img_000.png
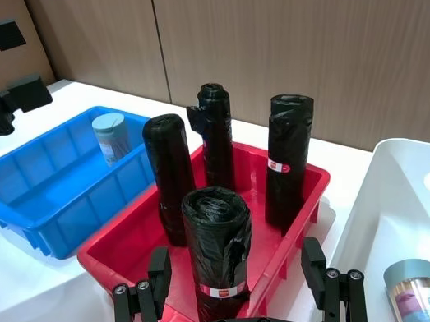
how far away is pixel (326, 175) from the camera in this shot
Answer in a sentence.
From the viewpoint of this photo, pixel (326, 175) is 38.1 cm away.
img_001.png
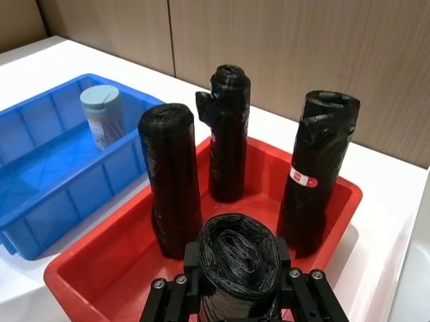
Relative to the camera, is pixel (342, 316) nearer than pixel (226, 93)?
Yes.
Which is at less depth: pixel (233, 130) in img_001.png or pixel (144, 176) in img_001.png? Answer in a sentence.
The nearer to the camera, of pixel (233, 130) in img_001.png and pixel (144, 176) in img_001.png, is pixel (233, 130) in img_001.png.
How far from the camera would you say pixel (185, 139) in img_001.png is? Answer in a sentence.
The camera's distance to pixel (185, 139) in img_001.png comes out to 24.8 cm.
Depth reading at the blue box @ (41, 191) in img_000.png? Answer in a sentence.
The depth of the blue box @ (41, 191) in img_000.png is 50.6 cm.
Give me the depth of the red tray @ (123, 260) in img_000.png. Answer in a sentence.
The picture puts the red tray @ (123, 260) in img_000.png at a depth of 36.5 cm.
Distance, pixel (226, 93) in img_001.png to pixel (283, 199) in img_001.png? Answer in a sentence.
Pixel (226, 93) in img_001.png and pixel (283, 199) in img_001.png are 11.9 cm apart.
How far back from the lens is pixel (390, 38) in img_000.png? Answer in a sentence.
From where the picture was taken, pixel (390, 38) in img_000.png is about 41.6 cm away.
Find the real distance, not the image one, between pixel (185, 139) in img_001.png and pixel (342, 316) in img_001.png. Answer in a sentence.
As the crow flies, pixel (185, 139) in img_001.png to pixel (342, 316) in img_001.png is 16.2 cm.
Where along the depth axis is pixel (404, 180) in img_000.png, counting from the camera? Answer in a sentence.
In camera coordinates, pixel (404, 180) in img_000.png has a depth of 36.5 cm.
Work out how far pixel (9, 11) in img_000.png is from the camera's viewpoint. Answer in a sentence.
From the lens, pixel (9, 11) in img_000.png is about 75.0 cm away.
